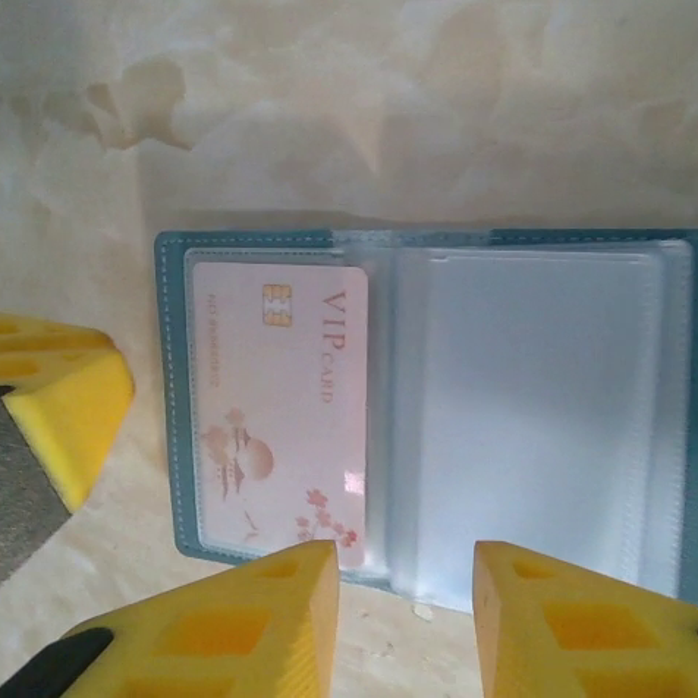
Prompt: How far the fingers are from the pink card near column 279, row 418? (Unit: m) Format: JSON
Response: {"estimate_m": 0.082}

